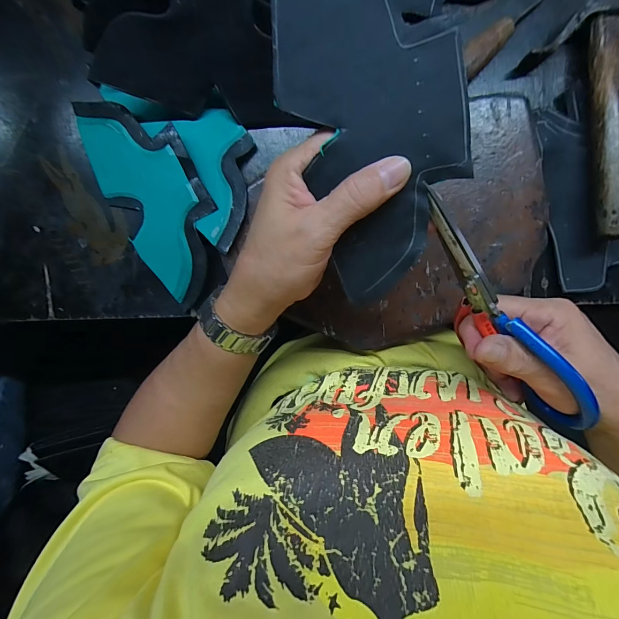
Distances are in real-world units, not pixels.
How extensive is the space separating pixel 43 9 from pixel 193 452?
1.262 ft

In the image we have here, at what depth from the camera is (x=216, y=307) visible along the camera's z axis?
0.700 ft

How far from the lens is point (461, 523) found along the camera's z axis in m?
0.15

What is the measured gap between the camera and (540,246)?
0.885 feet

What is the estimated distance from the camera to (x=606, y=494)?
16.1 centimetres

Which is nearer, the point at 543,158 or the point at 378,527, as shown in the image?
the point at 378,527

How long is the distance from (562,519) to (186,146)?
0.34 metres

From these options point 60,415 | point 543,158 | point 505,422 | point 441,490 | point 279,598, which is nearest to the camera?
point 279,598

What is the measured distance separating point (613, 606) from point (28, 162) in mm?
467

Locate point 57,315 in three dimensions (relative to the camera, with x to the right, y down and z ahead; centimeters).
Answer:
(-23.8, 0.5, 30.3)

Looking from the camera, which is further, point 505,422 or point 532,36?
point 532,36

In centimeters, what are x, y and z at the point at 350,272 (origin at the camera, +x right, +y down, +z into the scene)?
(2.5, -2.3, 19.7)

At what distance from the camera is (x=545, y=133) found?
268 mm

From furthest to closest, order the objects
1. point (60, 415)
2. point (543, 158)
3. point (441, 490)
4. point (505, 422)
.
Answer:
point (60, 415) > point (543, 158) > point (505, 422) > point (441, 490)

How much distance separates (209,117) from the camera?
26.7cm

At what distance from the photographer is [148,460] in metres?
0.24

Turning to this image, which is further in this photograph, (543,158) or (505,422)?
(543,158)

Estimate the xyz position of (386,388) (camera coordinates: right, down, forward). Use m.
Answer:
(0.059, 0.060, 0.245)

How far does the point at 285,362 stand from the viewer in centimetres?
32.8

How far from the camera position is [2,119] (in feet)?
0.91

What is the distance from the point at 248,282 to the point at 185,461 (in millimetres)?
165

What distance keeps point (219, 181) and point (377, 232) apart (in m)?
0.15

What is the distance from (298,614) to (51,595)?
0.461ft
